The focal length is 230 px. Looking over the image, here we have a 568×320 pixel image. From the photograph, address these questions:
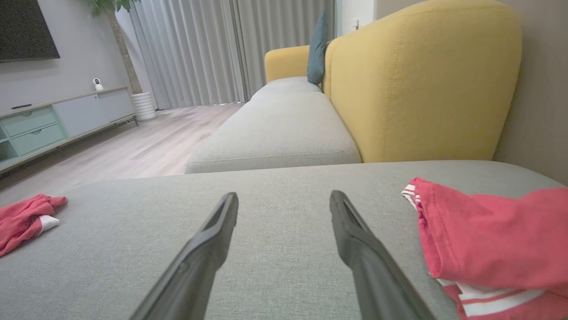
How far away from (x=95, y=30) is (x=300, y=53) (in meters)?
2.54

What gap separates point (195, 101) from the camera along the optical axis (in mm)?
3935

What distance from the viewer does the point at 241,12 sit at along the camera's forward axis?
11.200ft

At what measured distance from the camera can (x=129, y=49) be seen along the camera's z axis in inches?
133.49

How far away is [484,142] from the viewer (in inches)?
22.06

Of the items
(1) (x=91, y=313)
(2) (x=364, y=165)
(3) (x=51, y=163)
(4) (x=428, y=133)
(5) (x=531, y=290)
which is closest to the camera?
(5) (x=531, y=290)

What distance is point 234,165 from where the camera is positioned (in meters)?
0.69

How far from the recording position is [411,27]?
19.85 inches

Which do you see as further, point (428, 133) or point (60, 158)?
point (60, 158)

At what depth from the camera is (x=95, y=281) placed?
0.26m

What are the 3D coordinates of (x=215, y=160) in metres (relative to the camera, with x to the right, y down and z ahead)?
(-0.212, 0.001, 0.707)

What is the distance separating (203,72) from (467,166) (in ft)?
12.93

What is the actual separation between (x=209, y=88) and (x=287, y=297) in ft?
13.25

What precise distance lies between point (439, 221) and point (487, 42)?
476mm

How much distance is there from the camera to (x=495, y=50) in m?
0.48

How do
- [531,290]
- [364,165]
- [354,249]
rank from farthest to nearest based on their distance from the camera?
[364,165]
[531,290]
[354,249]

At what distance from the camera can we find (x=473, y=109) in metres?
0.53

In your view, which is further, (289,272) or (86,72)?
(86,72)

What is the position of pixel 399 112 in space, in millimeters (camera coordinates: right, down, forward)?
(275, -112, 553)

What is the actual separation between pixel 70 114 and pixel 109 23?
5.563ft

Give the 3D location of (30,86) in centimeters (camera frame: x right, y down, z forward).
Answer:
(-237.0, -69.6, 204.6)

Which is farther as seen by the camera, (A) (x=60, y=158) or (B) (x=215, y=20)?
(B) (x=215, y=20)

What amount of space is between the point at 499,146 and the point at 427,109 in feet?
0.74
